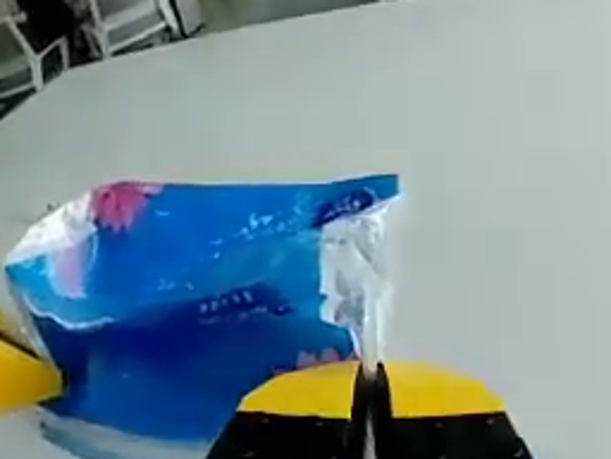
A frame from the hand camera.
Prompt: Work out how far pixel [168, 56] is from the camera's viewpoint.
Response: 969 millimeters from the camera.

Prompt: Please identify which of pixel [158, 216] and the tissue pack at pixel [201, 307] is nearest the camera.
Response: The tissue pack at pixel [201, 307] is closer.

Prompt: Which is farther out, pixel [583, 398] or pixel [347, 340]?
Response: Pixel [583, 398] lies farther out.

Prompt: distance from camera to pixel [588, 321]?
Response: Pixel [588, 321] sits about 263 millimeters away.

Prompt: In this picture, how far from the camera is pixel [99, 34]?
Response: 2628 millimeters from the camera.

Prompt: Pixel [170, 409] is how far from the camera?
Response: Maybe 148 millimeters.

